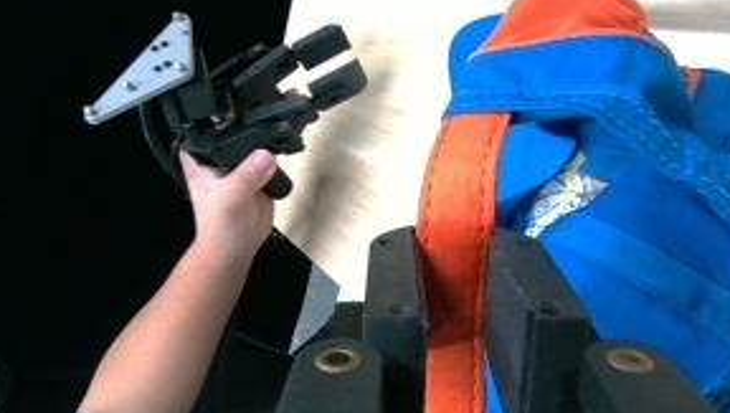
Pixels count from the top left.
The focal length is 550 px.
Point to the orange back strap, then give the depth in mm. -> [457, 206], 108 mm
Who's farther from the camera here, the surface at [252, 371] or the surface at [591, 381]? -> the surface at [252, 371]
